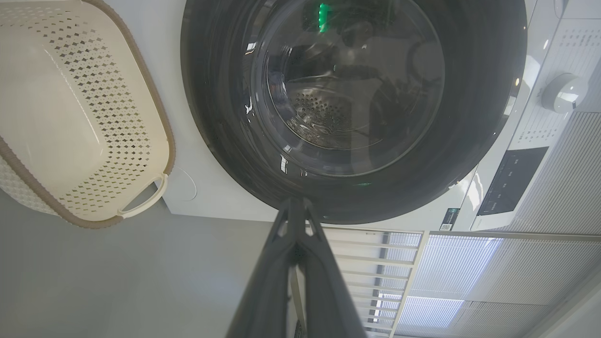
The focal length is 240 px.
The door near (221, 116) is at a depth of 361 millimetres.
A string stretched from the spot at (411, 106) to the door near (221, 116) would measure 288 millimetres.
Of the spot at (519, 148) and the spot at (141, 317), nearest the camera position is the spot at (519, 148).
